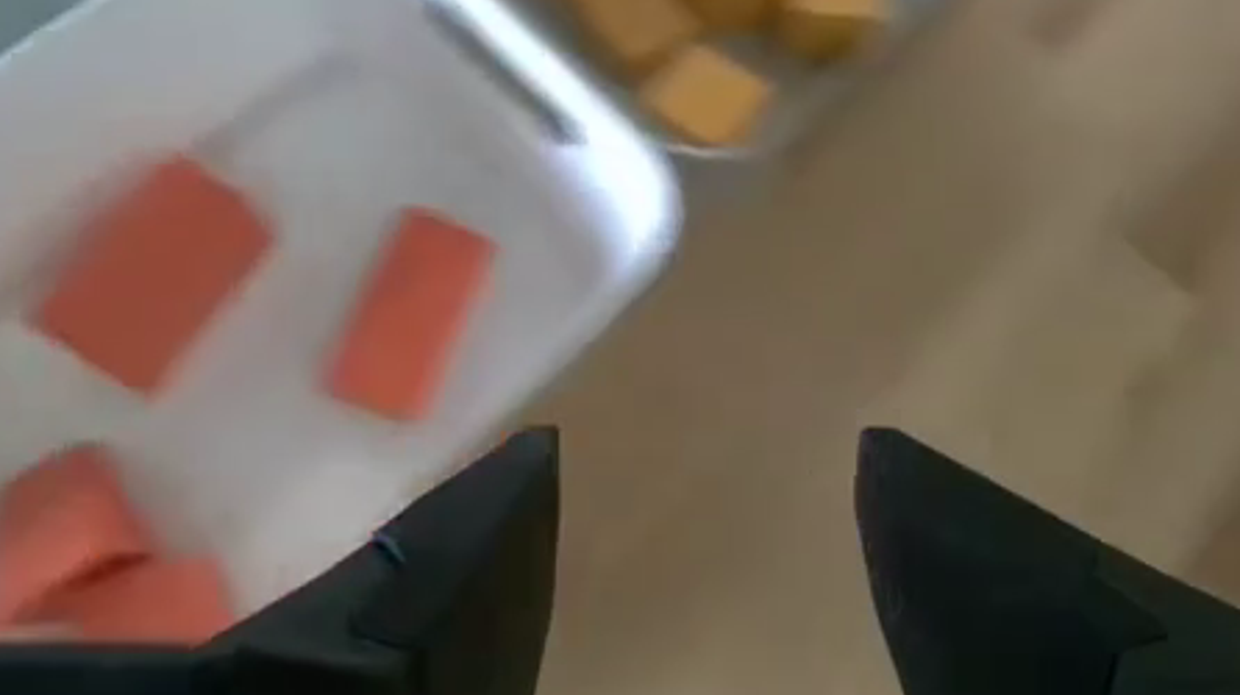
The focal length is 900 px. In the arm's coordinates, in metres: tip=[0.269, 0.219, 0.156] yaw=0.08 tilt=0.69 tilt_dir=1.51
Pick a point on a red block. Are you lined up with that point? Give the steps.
Red block: pixel (173, 248)
Where the gripper would land if it went straight down: (615, 567)
Gap right in the image ≈ -0.129 m
Gap up in the image ≈ 0.087 m
Image right, in the arm's axes = (cos(yaw), sin(yaw)) = (cos(0.08), sin(0.08)) = (0.997, 0.080)
Image up, in the arm's axes = (-sin(yaw), cos(yaw)) = (-0.080, 0.997)
Move = gap right × image right + gap up × image up = -0.129 × (0.997, 0.080) + 0.087 × (-0.080, 0.997) = (-0.136, 0.076) m
Target = tip + move = (0.269, 0.219) + (-0.136, 0.076) = (0.133, 0.295) m
Length of the move = √((-0.136)² + 0.076²) = 0.156 m
Lined up (within 0.02 m)? 0.156 ≥ 0.02, so no
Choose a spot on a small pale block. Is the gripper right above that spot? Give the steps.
Small pale block: pixel (704, 95)
Where the gripper would land if it went straight down: (615, 567)
Gap right in the image ≈ 0.024 m
Gap up in the image ≈ 0.141 m
Image right, in the arm's axes = (cos(yaw), sin(yaw)) = (cos(0.08), sin(0.08)) = (0.997, 0.080)
Image up, in the arm's axes = (-sin(yaw), cos(yaw)) = (-0.080, 0.997)
Move = gap right × image right + gap up × image up = 0.024 × (0.997, 0.080) + 0.141 × (-0.080, 0.997) = (0.013, 0.142) m
Target = tip + move = (0.269, 0.219) + (0.013, 0.142) = (0.282, 0.361) m
Length of the move = √(0.013² + 0.142²) = 0.143 m
Lined up (within 0.02 m)? 0.143 ≥ 0.02, so no
